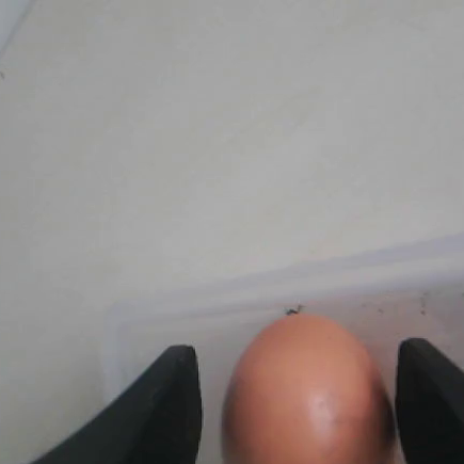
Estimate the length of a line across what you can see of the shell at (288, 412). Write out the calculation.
Real span ≈ 3.7 cm
Edges: (223, 412), (392, 412)
Span in pixels = 392 - 223 = 169 px
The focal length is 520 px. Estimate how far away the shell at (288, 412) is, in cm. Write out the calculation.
Depth = focal length × real span / span in pixels = 520 × 3.7 / 169 = 11.4 cm
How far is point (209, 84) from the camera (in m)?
0.20
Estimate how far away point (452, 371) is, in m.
0.10
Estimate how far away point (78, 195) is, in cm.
25.0
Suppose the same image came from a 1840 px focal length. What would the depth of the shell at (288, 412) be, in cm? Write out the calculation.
Depth = focal length × real span / span in pixels = 1840 × 3.7 / 169 = 40.3 cm
